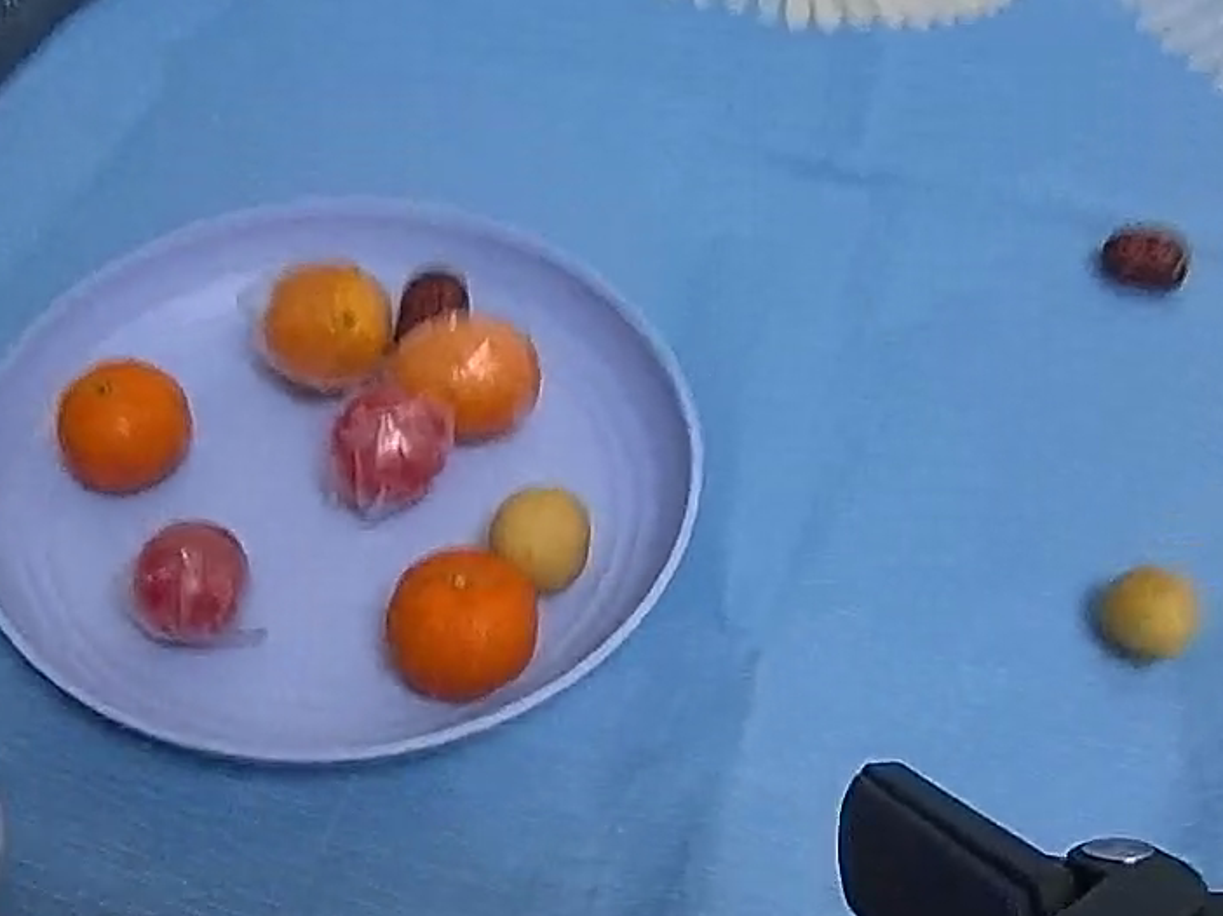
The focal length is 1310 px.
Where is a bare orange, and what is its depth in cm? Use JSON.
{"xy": [124, 427], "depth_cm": 34.6}
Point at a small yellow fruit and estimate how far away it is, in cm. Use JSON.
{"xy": [542, 538], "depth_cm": 32.2}
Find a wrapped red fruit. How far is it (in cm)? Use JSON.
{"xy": [187, 580], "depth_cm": 31.3}
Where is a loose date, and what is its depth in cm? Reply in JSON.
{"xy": [1145, 255], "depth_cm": 40.1}
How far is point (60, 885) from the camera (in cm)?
28.3
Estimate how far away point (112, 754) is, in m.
0.305
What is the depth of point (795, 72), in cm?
49.9
